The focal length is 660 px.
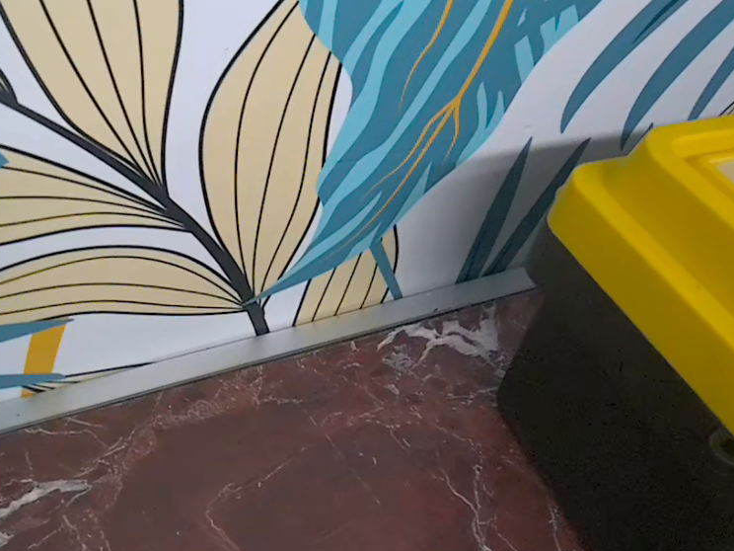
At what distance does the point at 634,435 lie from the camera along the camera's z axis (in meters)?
0.33

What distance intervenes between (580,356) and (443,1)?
7.42 inches

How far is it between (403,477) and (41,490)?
206mm

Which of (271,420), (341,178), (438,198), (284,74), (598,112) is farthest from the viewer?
(598,112)

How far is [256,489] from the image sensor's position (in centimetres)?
36.0

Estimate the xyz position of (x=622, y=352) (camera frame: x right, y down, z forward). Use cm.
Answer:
(11.0, 3.4, 32.3)

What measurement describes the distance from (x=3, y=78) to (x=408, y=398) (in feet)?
0.94

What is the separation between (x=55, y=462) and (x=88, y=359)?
75mm

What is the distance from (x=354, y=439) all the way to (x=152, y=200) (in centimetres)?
17.7

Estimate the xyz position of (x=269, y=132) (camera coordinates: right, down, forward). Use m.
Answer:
(-0.056, -0.073, 0.375)

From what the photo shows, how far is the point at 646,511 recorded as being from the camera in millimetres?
335

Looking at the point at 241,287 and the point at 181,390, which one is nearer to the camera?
the point at 181,390

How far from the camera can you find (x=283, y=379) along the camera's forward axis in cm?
42.0

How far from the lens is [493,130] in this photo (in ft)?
1.54

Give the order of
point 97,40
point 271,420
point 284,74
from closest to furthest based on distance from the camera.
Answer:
point 97,40, point 284,74, point 271,420

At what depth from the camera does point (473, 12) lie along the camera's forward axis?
0.40 m

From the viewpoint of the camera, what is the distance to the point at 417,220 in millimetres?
484

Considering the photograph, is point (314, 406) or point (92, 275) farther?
point (314, 406)

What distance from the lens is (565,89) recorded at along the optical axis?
47.8cm

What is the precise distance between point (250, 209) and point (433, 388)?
0.526 ft

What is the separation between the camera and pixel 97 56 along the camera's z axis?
29.7cm

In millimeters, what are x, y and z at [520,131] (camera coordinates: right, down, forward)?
(95, -86, 481)

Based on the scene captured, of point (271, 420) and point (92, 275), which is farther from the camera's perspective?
point (271, 420)
